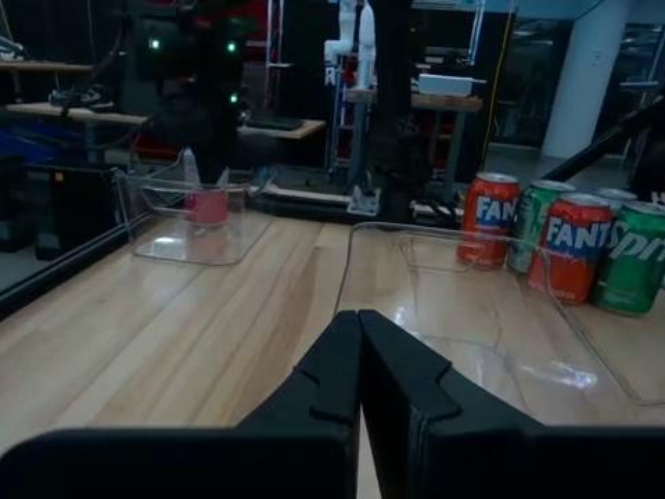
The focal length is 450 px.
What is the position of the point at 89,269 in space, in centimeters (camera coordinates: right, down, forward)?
(-29.2, 2.4, 52.4)

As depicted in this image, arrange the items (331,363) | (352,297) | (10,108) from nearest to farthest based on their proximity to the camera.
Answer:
(331,363) < (352,297) < (10,108)

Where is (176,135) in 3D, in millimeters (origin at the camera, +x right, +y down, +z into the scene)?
(-169, -124, 479)

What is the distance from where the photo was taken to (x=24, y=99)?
3256mm

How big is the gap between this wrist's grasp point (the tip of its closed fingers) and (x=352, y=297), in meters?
0.409

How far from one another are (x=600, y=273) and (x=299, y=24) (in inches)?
133.71

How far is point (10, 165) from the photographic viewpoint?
247.2cm

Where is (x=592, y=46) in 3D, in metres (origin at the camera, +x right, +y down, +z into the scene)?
(2.213, -1.732, 3.918)

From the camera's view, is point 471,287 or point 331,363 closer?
point 331,363

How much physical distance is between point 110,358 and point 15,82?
3.763 m

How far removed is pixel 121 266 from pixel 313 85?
10.724ft

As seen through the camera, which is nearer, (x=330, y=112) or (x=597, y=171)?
(x=597, y=171)

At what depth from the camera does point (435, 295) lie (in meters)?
0.539

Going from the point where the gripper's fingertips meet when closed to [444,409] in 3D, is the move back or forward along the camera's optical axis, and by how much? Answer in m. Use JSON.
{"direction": "back", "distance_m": 0.048}

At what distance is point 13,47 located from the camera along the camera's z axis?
325.4cm

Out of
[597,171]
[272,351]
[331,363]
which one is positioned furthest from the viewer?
[597,171]

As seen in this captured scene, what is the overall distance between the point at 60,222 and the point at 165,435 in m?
2.832

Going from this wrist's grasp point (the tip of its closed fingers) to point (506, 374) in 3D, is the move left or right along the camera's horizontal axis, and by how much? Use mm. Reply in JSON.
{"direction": "right", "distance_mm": 149}

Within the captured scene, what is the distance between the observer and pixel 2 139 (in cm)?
287.5

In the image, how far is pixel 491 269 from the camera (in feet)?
2.055

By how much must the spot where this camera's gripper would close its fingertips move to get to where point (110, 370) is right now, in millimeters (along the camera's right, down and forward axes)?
(-188, 79, 248)

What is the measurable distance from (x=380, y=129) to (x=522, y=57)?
3.965m

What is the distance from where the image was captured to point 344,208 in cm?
79.7

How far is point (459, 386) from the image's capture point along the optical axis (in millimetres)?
69

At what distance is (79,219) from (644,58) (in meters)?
4.610

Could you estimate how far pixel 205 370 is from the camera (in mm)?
370
